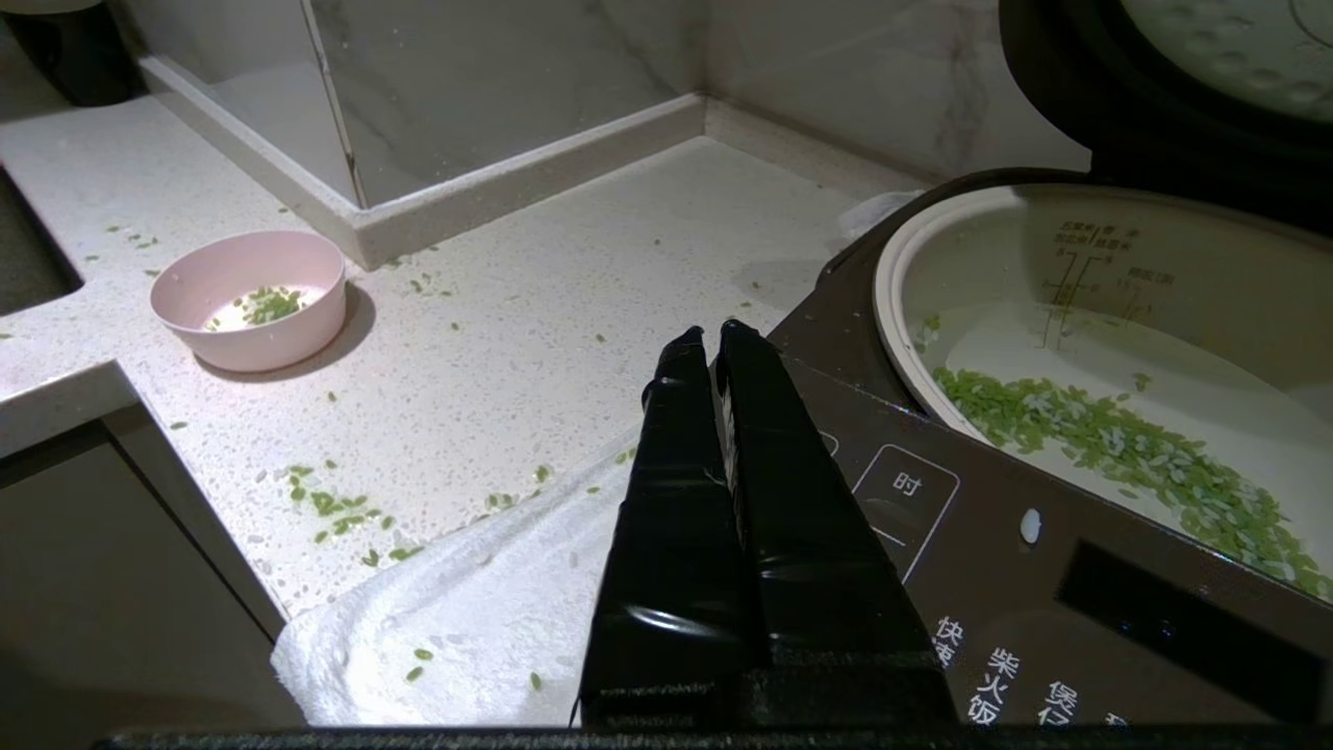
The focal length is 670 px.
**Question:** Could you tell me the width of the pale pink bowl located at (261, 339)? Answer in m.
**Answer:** 0.119 m

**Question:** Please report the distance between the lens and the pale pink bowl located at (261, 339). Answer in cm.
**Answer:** 41.6 cm

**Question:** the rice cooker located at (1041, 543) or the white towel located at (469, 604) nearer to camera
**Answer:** the rice cooker

